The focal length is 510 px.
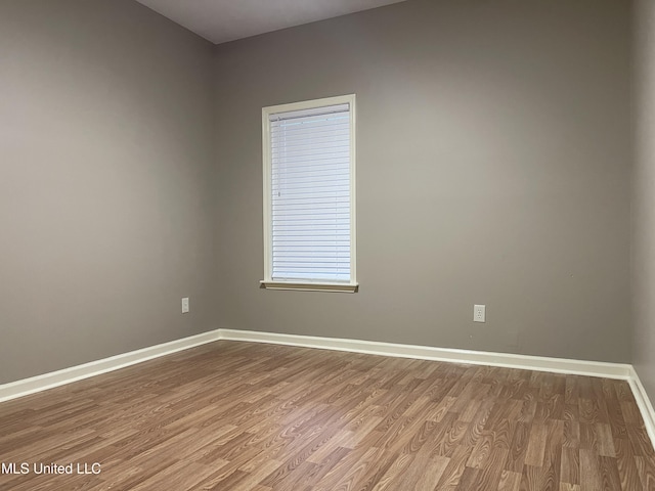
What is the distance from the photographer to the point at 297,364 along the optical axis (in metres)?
3.70

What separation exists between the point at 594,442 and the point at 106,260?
10.3 feet

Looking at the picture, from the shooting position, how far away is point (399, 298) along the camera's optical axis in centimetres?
395

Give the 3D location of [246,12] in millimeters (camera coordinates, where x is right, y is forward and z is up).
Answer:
(-643, 4016, 1839)

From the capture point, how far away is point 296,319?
437 cm

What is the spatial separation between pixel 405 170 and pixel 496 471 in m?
2.42

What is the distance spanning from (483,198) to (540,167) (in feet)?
1.42

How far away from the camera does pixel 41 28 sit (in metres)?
3.13

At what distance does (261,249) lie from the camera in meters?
4.53

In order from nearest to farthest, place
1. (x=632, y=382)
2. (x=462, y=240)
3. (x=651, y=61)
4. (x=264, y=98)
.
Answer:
1. (x=651, y=61)
2. (x=632, y=382)
3. (x=462, y=240)
4. (x=264, y=98)

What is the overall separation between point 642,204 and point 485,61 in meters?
1.52

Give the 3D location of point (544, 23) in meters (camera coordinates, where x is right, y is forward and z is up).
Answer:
(1.48, 3.47, 1.52)

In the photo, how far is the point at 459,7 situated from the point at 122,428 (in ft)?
11.5

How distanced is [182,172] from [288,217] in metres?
0.97

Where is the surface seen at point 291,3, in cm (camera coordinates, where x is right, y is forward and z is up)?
(-28, 388, 184)

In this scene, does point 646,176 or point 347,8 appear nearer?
point 646,176

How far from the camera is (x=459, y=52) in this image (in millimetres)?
3727

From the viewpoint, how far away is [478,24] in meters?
3.66

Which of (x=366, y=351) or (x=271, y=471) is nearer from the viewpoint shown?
(x=271, y=471)

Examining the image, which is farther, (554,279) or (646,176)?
(554,279)

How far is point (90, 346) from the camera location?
345cm

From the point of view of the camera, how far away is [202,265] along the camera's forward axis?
14.9 feet

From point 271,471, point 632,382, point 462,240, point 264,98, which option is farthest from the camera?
point 264,98
